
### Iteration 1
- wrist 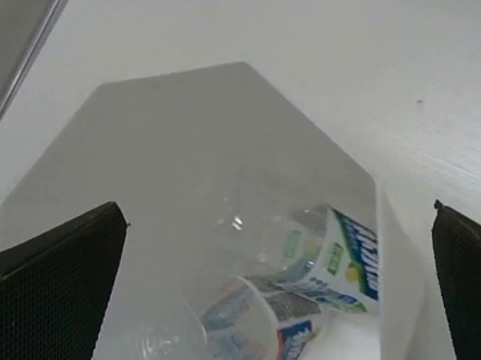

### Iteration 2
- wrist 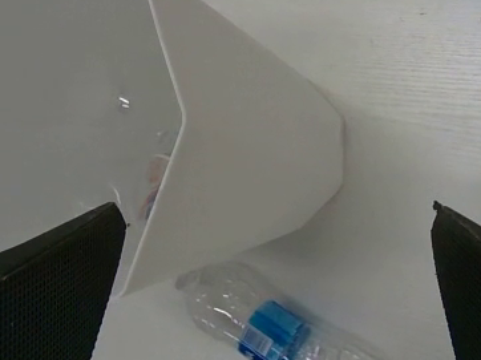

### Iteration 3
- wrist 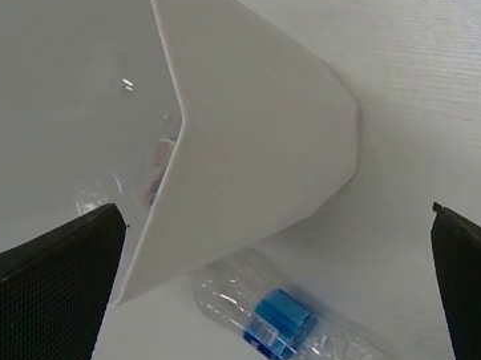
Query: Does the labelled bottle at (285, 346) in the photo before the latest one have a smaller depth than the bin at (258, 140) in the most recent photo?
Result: no
